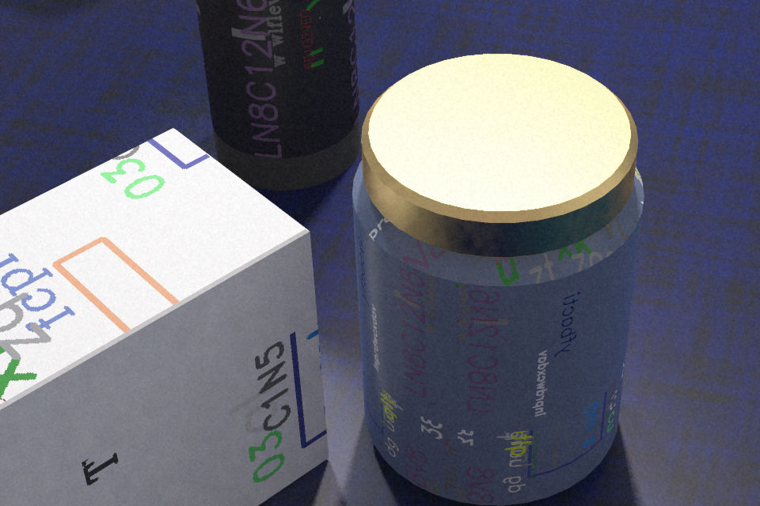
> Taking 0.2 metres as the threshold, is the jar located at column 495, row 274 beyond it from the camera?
yep
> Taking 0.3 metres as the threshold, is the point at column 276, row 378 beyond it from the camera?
yep
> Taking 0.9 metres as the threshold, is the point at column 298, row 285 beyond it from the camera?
nope
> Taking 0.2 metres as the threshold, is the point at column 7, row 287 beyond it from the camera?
yep
